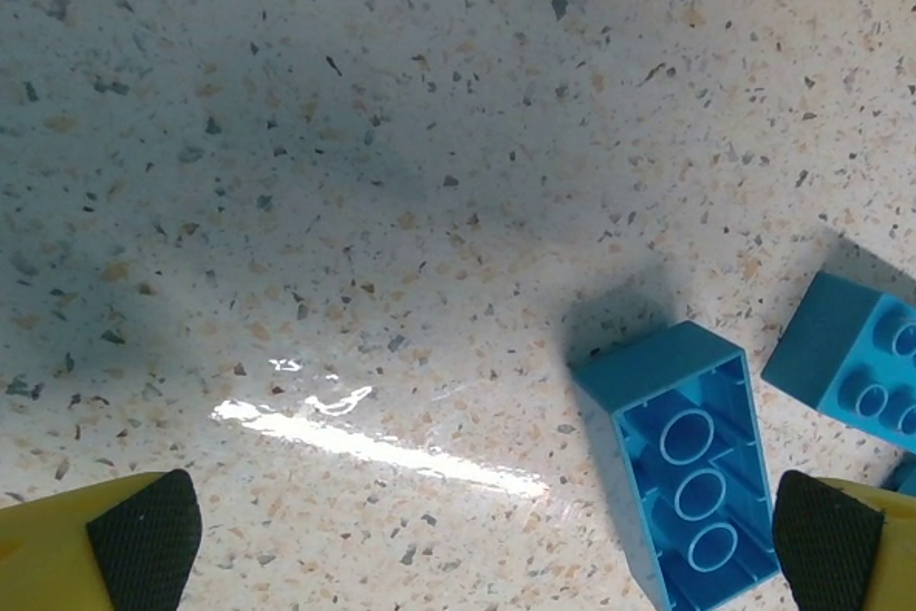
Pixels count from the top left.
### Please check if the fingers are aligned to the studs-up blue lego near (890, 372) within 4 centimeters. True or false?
false

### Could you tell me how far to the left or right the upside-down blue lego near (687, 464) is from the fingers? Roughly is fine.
right: 4 centimeters

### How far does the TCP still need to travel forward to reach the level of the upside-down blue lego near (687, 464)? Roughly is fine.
around 3 centimeters

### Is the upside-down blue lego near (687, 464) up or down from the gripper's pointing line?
down

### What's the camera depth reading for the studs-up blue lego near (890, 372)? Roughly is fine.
around 14 centimeters

